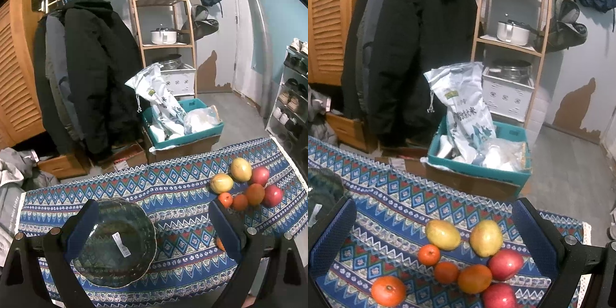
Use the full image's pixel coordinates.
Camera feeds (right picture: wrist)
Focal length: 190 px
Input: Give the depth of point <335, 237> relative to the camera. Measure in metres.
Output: Looks like 0.074 metres.
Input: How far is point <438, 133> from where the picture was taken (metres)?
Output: Maybe 0.686 metres.
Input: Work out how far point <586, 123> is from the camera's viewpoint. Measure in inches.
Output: 57.9 inches.
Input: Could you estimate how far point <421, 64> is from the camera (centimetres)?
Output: About 60.4 centimetres.
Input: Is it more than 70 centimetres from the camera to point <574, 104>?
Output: Yes.
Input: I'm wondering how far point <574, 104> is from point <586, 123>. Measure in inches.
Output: The distance is about 9.0 inches.
